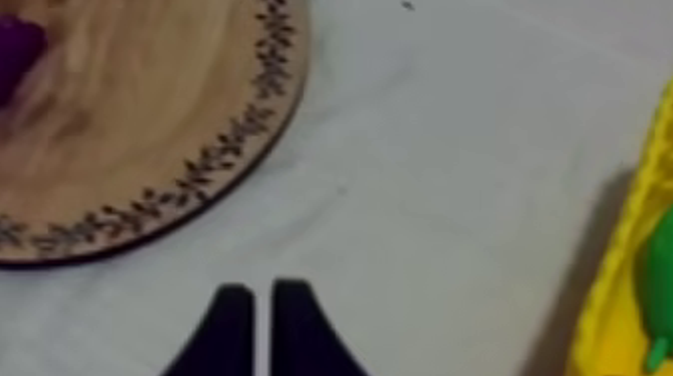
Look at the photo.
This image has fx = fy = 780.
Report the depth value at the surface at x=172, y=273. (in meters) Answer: 0.381
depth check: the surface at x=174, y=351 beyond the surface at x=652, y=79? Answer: No
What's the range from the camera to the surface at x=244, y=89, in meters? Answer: 0.434
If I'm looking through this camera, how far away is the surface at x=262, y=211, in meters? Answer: 0.403
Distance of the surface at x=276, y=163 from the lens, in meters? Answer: 0.420
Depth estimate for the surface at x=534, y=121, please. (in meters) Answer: 0.447
